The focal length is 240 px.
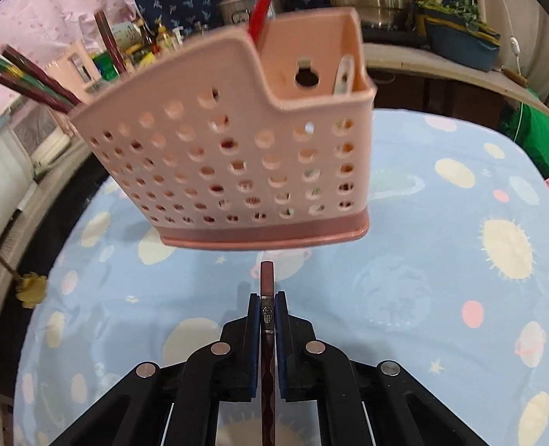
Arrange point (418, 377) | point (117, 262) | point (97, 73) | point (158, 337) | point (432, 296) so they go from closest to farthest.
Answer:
point (418, 377)
point (432, 296)
point (158, 337)
point (117, 262)
point (97, 73)

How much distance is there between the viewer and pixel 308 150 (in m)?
0.12

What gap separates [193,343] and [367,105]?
0.17m

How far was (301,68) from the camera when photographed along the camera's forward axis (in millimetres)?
137

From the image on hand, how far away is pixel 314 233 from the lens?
0.549 feet

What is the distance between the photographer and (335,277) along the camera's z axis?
0.15m

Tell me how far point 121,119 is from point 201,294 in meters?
0.13

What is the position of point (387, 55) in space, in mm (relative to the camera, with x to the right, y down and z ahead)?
(249, -375, 394)

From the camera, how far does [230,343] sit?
0.08m

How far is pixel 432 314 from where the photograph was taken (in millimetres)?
119

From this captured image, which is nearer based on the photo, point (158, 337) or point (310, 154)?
point (310, 154)

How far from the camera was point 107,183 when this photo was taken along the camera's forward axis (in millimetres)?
336

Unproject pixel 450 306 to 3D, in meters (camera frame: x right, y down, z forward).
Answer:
(0.114, 0.051, 0.118)

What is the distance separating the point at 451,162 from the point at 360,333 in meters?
0.20

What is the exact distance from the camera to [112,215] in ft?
0.88

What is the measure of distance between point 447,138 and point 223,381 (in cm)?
31.7

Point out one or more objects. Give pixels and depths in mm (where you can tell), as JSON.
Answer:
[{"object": "holder", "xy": [236, 151], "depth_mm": 119}, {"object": "dark red chopstick", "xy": [266, 288]}]

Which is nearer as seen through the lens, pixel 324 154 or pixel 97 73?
pixel 324 154
